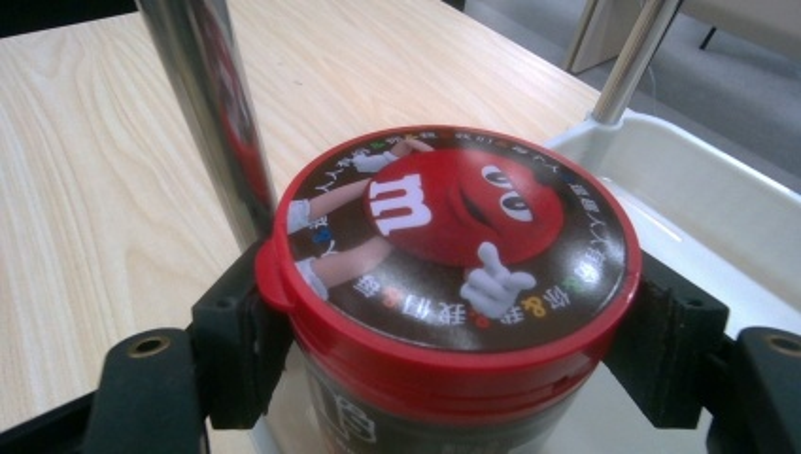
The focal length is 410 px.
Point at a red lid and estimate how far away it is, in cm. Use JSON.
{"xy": [448, 260], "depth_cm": 6.9}
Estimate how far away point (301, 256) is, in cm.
6.9
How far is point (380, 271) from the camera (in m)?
0.07
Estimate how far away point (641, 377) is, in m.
0.08
